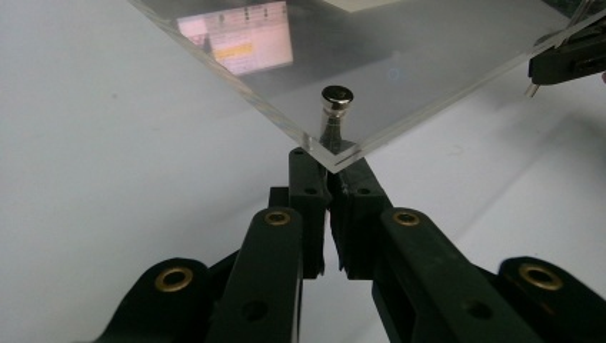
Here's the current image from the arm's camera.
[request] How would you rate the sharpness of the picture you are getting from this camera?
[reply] It is somewhat soft and grainy, though the main shapes are still clear.
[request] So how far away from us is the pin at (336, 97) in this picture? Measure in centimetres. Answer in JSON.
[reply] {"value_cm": 9.4}
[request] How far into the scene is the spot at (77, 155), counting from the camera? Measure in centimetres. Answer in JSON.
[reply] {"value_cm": 14.6}
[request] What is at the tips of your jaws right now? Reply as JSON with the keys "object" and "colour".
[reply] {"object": "small round-headed metal peg", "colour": "silver"}
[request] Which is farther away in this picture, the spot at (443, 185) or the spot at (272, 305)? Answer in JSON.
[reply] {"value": "spot at (443, 185)"}
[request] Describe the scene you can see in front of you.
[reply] Black jointed gripper fingers with brass-coloured rings reach up from the bottom towards a small shiny metal peg at the corner of a clear plastic sheet. The surface behind is plain and pale, and a pinkish rectangle shows at the upper left. Another black part with thin metal prongs is at the right edge.
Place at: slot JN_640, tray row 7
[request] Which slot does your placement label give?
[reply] Slot JN_640
